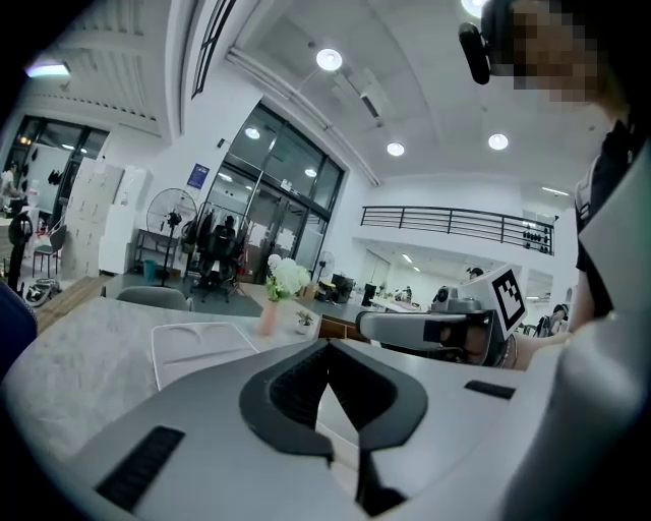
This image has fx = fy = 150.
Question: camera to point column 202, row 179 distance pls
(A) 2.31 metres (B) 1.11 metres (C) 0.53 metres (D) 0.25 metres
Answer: A

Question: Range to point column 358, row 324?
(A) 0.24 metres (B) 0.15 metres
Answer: B

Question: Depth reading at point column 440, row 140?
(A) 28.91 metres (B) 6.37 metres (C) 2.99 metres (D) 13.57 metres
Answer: C

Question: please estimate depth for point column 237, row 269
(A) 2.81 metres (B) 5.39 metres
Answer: A

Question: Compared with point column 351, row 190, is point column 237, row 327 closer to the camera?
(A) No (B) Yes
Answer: B

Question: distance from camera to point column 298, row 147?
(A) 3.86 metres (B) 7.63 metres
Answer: A

